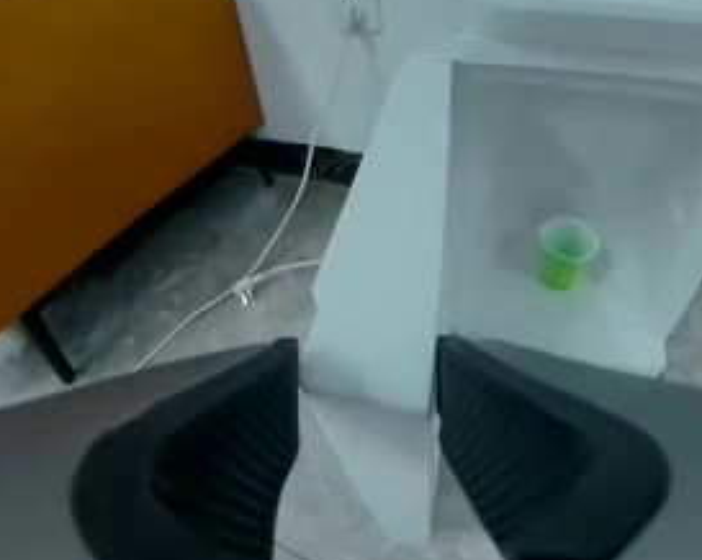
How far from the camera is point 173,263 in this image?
0.751m

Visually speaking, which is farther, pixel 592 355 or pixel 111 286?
pixel 111 286

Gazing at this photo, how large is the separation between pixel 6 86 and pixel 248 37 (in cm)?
46.5

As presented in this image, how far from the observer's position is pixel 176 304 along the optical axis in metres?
0.681

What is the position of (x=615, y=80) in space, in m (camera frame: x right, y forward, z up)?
(0.203, 0.229, 0.136)

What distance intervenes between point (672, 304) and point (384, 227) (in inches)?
17.86

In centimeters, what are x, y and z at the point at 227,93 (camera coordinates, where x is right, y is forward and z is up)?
(-24.9, 67.8, 35.2)

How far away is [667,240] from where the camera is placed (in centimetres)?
35.9

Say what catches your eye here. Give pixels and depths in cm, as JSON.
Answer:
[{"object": "floor", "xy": [178, 286], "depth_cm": 70.9}]

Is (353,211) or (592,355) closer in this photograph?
(353,211)

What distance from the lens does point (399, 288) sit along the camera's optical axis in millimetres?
124

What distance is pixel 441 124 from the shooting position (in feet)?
0.559

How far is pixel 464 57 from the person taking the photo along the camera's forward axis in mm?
259

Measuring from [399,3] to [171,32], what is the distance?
0.387 metres

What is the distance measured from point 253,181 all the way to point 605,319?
0.776m

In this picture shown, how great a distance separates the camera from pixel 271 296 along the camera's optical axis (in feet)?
2.193

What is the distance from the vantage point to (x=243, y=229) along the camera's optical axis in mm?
794

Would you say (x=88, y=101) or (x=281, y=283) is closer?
(x=88, y=101)
